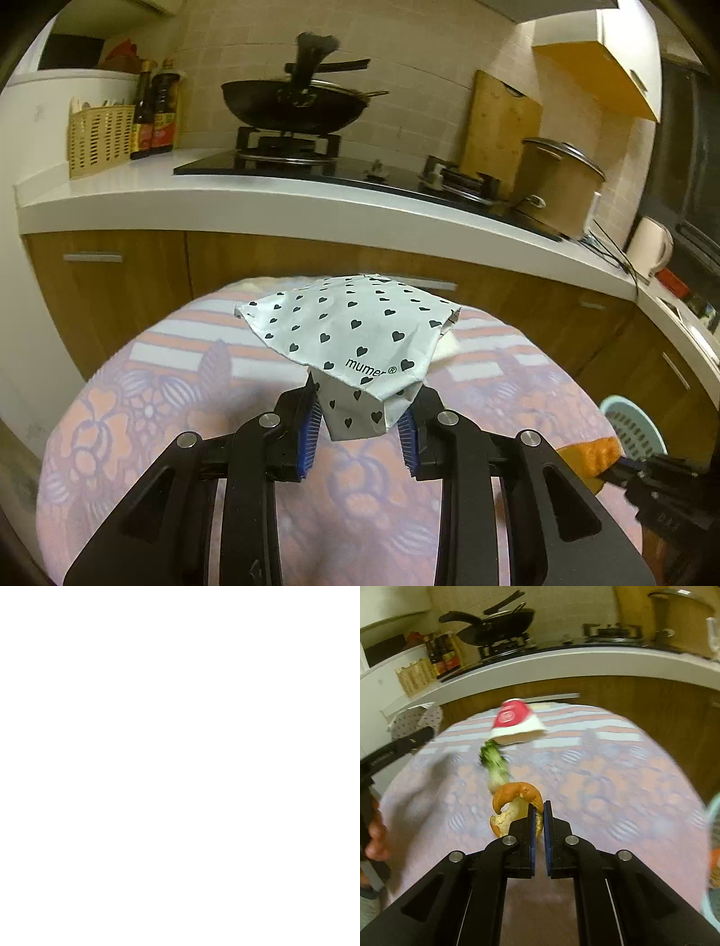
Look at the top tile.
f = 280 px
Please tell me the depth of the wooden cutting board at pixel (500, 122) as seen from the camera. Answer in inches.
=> Approx. 27.8 inches
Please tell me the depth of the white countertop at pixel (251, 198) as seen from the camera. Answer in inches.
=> Approx. 10.4 inches
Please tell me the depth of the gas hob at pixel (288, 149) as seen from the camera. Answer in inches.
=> Approx. 18.7 inches
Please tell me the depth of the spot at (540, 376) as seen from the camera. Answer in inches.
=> Approx. 10.6 inches
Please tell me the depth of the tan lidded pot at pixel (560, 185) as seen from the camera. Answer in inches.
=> Approx. 19.9 inches
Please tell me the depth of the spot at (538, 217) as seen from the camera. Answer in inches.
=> Approx. 22.6 inches
